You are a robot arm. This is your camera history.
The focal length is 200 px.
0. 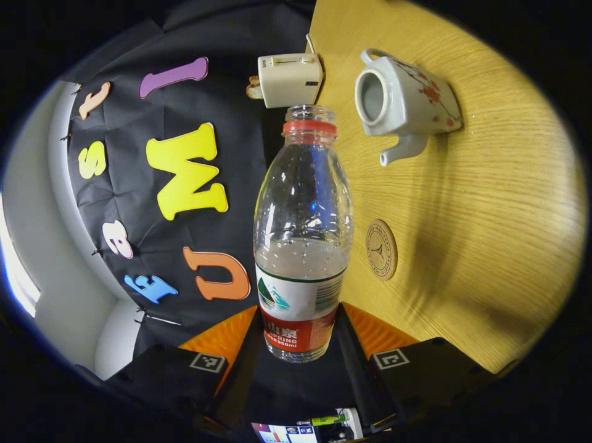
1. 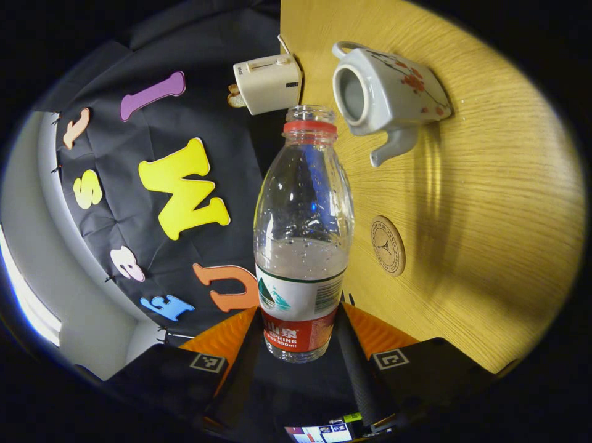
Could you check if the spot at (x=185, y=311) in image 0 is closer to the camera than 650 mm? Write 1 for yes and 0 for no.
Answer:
0
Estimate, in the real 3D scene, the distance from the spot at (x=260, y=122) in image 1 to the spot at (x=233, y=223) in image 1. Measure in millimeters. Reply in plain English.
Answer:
The actual distance between the spot at (x=260, y=122) in image 1 and the spot at (x=233, y=223) in image 1 is close to 399 mm.
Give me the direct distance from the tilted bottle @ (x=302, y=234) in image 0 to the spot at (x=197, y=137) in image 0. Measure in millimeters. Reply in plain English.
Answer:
The real-world distance between the tilted bottle @ (x=302, y=234) in image 0 and the spot at (x=197, y=137) in image 0 is approximately 676 mm.
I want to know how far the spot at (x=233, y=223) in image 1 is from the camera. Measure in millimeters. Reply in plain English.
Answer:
The camera sees the spot at (x=233, y=223) in image 1 at a depth of 653 mm.
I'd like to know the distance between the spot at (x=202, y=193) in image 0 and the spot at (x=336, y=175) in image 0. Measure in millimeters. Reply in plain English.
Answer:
The real-world distance between the spot at (x=202, y=193) in image 0 and the spot at (x=336, y=175) in image 0 is approximately 634 mm.
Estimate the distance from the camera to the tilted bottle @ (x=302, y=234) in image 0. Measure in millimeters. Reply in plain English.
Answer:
Relative to the camera, the tilted bottle @ (x=302, y=234) in image 0 sits at a depth of 96 mm.
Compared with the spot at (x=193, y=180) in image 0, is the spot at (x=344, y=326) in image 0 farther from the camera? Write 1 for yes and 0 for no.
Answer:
0
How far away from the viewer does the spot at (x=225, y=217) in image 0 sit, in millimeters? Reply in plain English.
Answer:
Seen from the camera, the spot at (x=225, y=217) in image 0 lies at a depth of 658 mm.
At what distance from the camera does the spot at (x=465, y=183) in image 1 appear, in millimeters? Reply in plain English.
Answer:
The spot at (x=465, y=183) in image 1 is at a depth of 114 mm.
